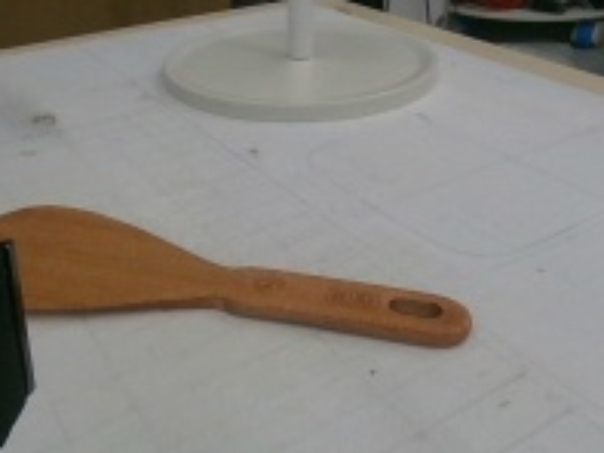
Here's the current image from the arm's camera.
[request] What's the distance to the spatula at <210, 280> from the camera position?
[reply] 26.8 cm
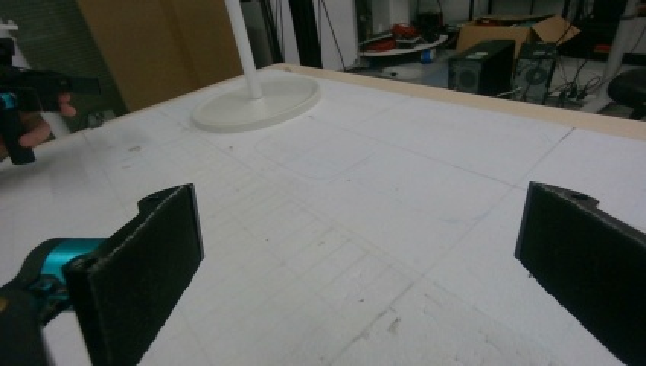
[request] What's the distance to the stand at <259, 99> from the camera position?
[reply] 51.7 cm
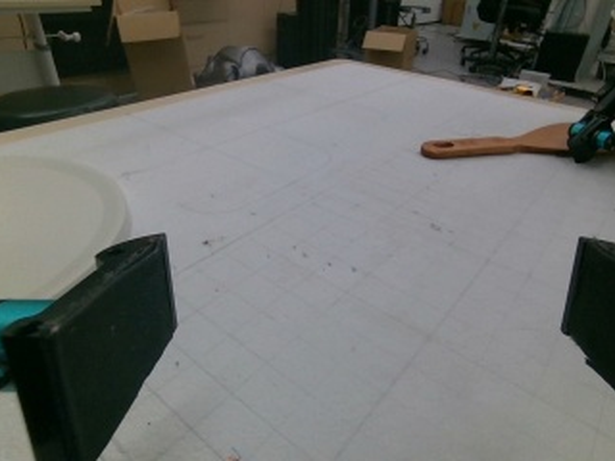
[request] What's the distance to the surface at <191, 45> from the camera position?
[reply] 254.3 cm
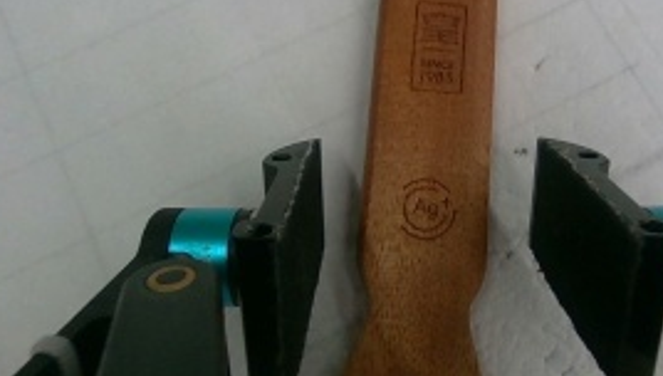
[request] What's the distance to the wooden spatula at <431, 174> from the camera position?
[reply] 8.4 cm
